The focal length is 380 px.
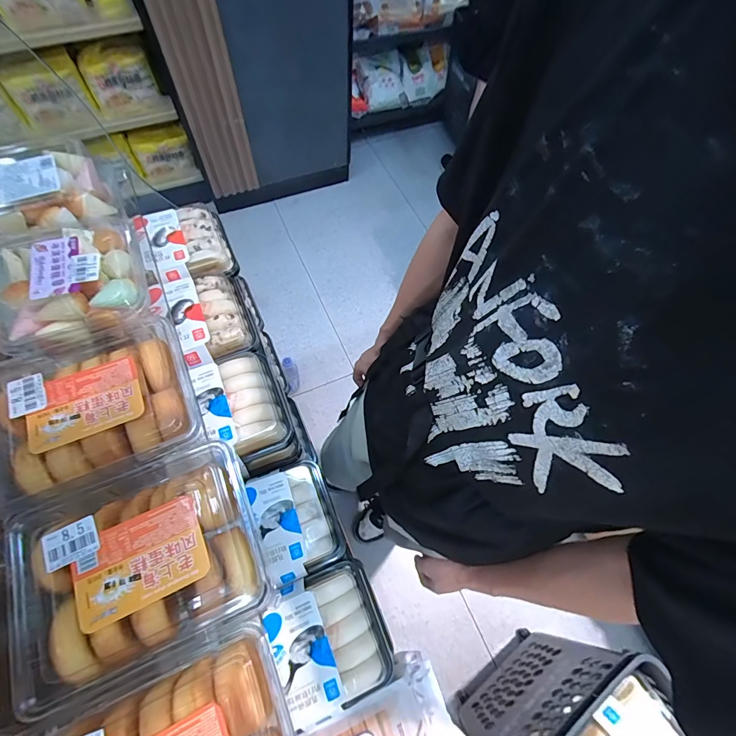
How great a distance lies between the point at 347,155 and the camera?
1665mm

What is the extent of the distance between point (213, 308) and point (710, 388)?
0.585m

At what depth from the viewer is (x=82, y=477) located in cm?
33.5

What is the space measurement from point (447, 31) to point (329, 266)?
1.155 metres

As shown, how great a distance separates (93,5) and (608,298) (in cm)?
137.2

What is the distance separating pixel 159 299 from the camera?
0.578 meters

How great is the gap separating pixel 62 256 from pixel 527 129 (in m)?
0.465

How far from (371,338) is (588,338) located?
127.8 centimetres

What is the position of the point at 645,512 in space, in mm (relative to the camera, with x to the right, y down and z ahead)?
(152, 79, 209)

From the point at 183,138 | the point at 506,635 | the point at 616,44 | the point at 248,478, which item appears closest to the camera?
the point at 616,44

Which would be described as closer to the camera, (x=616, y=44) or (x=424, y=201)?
(x=616, y=44)

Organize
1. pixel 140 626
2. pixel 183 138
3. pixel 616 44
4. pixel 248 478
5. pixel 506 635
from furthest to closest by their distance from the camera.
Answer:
pixel 183 138
pixel 506 635
pixel 248 478
pixel 140 626
pixel 616 44

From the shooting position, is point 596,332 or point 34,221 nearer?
point 596,332

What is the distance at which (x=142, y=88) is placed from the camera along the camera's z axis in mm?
1163

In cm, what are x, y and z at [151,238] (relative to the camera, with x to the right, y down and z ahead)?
(-35.4, -21.1, 62.5)

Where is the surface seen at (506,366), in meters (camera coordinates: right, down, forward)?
(0.097, -0.001, 0.266)

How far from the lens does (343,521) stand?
1.188m

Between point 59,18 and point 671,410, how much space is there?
4.677ft

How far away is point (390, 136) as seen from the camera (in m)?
1.799

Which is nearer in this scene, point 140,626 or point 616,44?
point 616,44

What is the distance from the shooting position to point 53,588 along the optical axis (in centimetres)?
30.7

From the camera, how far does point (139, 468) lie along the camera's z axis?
34.8cm

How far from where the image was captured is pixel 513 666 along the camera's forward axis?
94.8 cm
